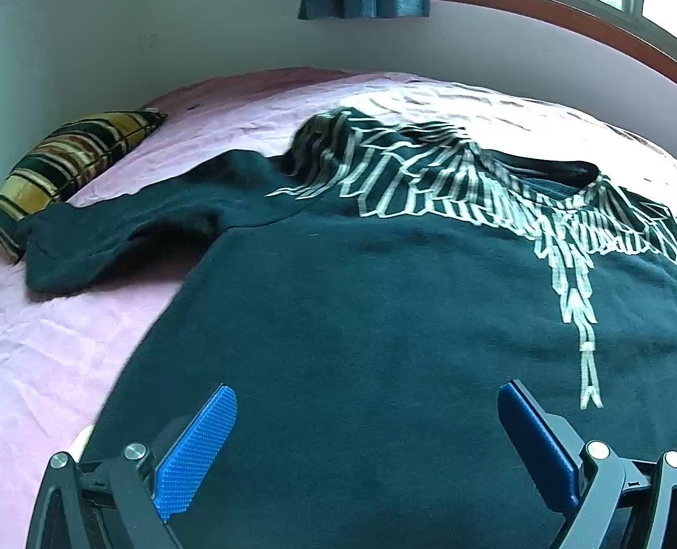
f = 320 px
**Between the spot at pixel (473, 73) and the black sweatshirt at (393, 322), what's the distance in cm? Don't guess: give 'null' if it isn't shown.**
73.0 cm

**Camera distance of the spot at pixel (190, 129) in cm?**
45.8 cm

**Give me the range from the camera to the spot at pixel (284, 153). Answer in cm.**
33.2 cm

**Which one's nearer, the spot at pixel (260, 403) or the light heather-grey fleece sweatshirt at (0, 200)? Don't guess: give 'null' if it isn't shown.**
null

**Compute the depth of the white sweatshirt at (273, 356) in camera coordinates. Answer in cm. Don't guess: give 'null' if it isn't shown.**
null

